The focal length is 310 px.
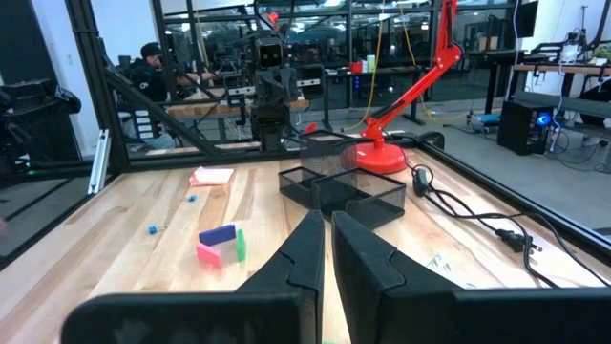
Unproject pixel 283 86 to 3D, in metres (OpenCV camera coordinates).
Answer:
(-0.036, -0.145, 0.543)

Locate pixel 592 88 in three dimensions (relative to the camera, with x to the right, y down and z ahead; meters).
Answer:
(2.745, -0.768, 2.910)

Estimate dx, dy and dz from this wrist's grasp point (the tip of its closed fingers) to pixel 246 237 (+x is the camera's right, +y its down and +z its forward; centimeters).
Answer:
(-9.2, 7.8, 33.2)

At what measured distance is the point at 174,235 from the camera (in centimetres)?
45.3

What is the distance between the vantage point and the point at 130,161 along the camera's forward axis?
2.428ft

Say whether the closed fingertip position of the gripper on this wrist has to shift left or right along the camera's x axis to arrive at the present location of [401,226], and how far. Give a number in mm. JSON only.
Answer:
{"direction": "right", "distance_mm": 130}

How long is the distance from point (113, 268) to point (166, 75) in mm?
1619

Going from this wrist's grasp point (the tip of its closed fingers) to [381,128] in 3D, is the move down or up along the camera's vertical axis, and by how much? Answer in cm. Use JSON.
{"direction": "up", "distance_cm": 10.9}

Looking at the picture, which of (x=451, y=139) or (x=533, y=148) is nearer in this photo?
(x=533, y=148)

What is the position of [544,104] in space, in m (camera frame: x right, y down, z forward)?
(2.325, -0.624, 2.951)

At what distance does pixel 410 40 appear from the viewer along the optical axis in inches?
180.64

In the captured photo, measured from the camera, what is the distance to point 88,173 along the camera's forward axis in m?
0.71

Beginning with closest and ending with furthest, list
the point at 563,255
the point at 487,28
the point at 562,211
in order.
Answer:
the point at 563,255 → the point at 562,211 → the point at 487,28

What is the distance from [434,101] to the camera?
5.06 meters

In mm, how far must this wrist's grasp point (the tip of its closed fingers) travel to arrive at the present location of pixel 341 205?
407

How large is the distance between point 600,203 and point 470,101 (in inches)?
120.16

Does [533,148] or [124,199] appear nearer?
[124,199]

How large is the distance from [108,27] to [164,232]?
3.77 metres

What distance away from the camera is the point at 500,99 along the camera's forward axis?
13.597 ft

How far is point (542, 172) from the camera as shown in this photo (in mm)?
2605

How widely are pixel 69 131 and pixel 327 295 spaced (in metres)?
3.88

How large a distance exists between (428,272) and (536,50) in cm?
431.0

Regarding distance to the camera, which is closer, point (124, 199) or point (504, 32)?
point (124, 199)

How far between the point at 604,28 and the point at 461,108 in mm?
1842

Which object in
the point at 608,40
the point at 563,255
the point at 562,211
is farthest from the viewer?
the point at 608,40

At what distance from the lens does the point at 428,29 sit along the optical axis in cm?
459.6

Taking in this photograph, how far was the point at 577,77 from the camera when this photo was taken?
3.16m
